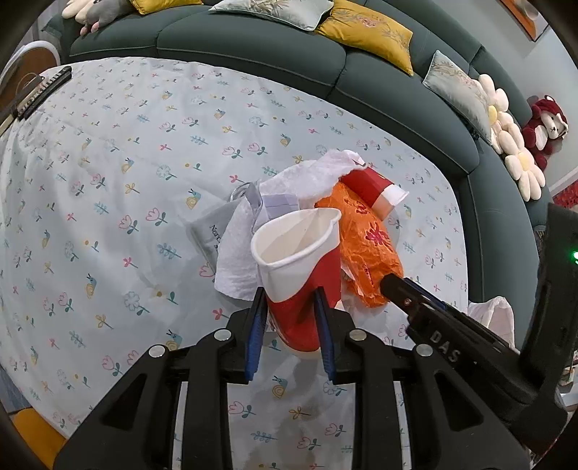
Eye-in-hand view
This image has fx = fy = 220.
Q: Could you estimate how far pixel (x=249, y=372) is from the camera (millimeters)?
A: 66
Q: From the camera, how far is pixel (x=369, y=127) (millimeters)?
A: 334
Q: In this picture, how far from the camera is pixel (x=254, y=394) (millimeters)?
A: 153
